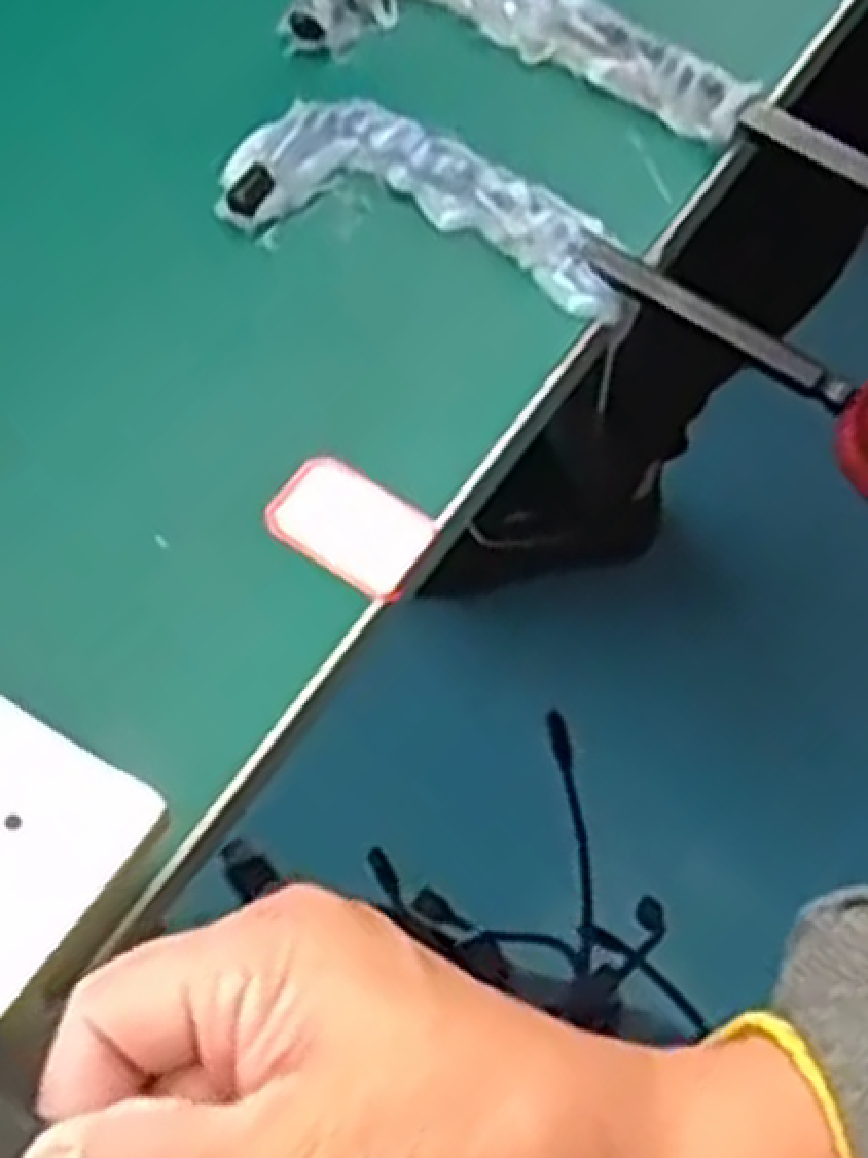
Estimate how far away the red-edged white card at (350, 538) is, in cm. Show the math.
Opposite edges: (284, 483), (416, 566)
Physical size ≈ 3.6 cm
Size in the image = √((416 - 284)² + (566 - 483)²) = 156 px
Focal length ≈ 1620 px
Distance = focal length × physical size / size in the image = 1620 × 3.6 / 156 = 37.4 cm
